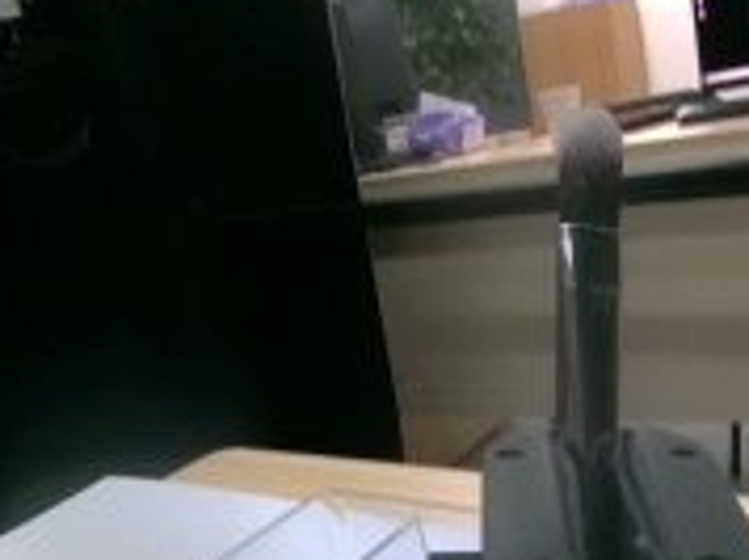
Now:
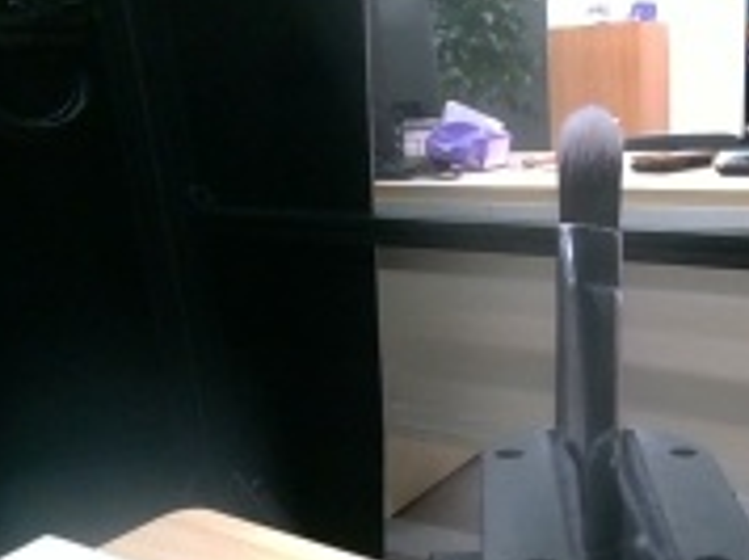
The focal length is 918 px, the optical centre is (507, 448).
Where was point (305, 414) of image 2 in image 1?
[322, 398]
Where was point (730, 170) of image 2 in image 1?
[689, 119]
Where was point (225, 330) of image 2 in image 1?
[240, 330]
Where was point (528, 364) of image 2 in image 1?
[527, 327]
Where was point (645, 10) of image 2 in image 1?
out of view
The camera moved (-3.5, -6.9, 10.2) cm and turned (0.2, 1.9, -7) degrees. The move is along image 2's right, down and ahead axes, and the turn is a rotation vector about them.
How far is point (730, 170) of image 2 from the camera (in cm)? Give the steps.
In image 1: (689, 119)
Lens distortion: small
Without the rotation = (689, 119) rotated by (-0.2, -1.9, 7) degrees = (696, 147)
Parallax in x = 696 - 730 = -34 px
Pixels from centre = 696 - 507 = 189 px
Depth = (focal length · move right - pixels from centre · move ahead) / parallax = (918 · (-3.5) - 189 · 10.2) / (-34) = (-3213 - 1927.8) / (-34) = -5140.8 / (-34) = 151.2 cm
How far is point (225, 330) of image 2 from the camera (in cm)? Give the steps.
In image 1: (240, 330)
Lens distortion: small
Without the rotation = (240, 330) rotated by (-0.2, -1.9, 7) degrees = (223, 298)
Parallax in y = 298 - 330 = -32 px
Pixels from centre = 298 - 448 = -150 px
Depth = (focal length · move down - pixels from centre · move ahead) / parallax = (918 · (-6.9) - (-150) · 10.2) / (-32) = (-6334.2 - (-1530)) / (-32) = -4804.2 / (-32) = 150.1 cm
